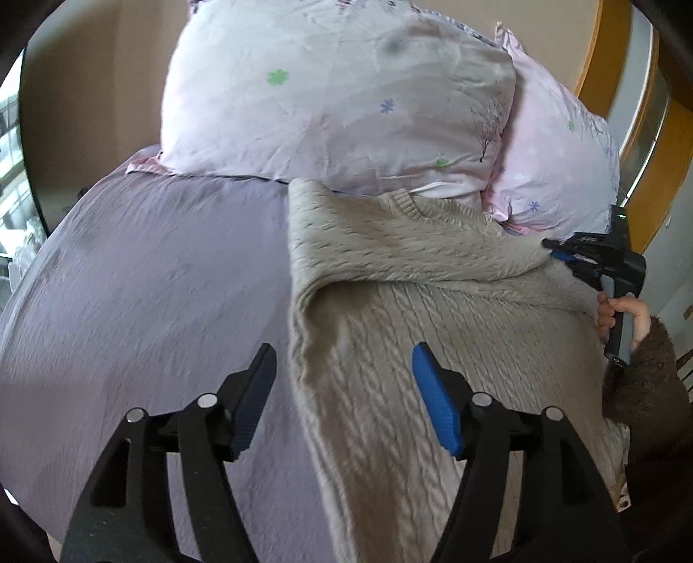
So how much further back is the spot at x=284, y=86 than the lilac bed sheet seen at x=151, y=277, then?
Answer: 5.2 cm
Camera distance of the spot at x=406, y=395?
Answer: 16.9 cm
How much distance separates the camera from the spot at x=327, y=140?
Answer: 27.9 cm
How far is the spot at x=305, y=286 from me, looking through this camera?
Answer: 20.3 cm
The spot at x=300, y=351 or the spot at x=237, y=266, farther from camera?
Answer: The spot at x=237, y=266
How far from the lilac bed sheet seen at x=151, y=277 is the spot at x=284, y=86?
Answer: 24.0 cm
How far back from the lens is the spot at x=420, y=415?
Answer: 16.0 cm
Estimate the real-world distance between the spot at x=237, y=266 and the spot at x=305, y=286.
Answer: 6.3 cm
